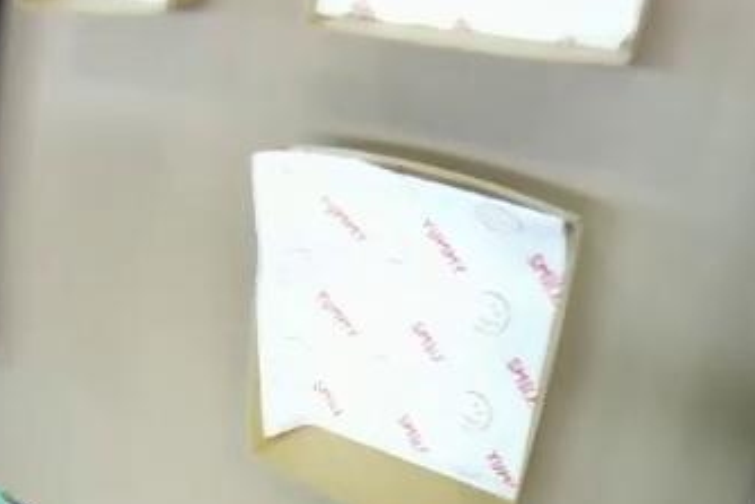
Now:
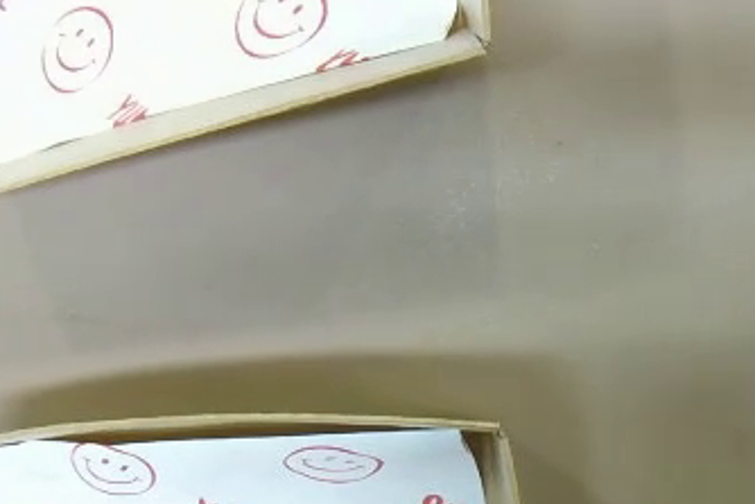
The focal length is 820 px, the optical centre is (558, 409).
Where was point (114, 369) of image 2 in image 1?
[405, 141]
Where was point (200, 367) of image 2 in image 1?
[451, 155]
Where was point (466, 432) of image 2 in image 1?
[565, 222]
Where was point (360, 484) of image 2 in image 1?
[507, 236]
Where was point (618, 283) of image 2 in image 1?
[661, 182]
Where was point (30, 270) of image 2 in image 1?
[377, 76]
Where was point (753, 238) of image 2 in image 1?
[731, 183]
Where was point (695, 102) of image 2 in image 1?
[723, 111]
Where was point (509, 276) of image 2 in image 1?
[613, 163]
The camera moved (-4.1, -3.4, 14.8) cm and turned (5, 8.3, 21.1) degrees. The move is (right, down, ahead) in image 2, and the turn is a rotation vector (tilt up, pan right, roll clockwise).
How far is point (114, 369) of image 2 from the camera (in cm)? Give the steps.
Same point in image 1: (405, 141)
Lens distortion: too large to triangulate
Depth ≈ 15.2 cm
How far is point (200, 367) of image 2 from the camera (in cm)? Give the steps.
Same point in image 1: (451, 155)
Lens distortion: too large to triangulate
Depth ≈ 15.1 cm
